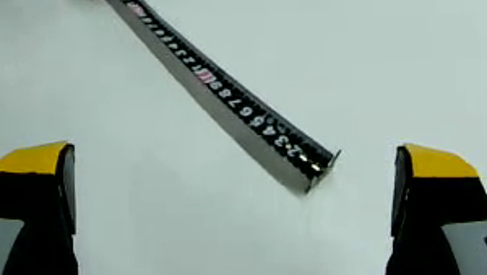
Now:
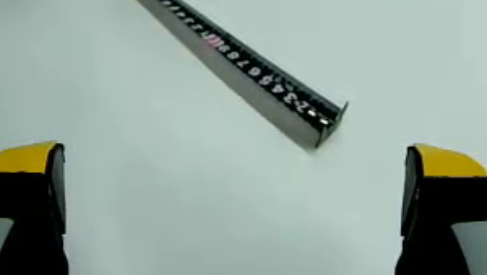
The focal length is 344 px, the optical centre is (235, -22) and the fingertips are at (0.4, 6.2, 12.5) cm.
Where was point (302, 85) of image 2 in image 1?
[294, 128]
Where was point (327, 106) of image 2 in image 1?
[319, 151]
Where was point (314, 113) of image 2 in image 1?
[305, 158]
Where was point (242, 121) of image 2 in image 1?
[233, 160]
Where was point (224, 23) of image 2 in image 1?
[215, 57]
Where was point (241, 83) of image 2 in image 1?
[231, 124]
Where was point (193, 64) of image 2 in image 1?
[185, 99]
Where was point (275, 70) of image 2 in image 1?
[267, 111]
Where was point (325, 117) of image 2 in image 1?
[316, 163]
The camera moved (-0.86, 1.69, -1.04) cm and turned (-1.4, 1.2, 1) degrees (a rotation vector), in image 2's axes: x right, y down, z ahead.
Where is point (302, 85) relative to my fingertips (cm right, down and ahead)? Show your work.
Same point in image 1: (294, 128)
Lens distortion: too large to triangulate
Depth by eye: about 19.9 cm
Right of the camera: about 4.1 cm
Down from the camera: about 6.5 cm
From the fingertips = (right, down, depth) - fingertips = (4.1, 6.5, 19.9) - (0.4, 6.2, 12.5) = (3.7, 0.3, 7.4) cm
Between the fingers? no
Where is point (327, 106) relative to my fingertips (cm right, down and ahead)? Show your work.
Same point in image 1: (319, 151)
Lens distortion: too large to triangulate
Depth by eye: about 18.4 cm
Right of the camera: about 5.3 cm
Down from the camera: about 7.4 cm
From the fingertips = (right, down, depth) - fingertips = (5.3, 7.4, 18.4) - (0.4, 6.2, 12.5) = (4.9, 1.2, 5.9) cm
Between the fingers? no
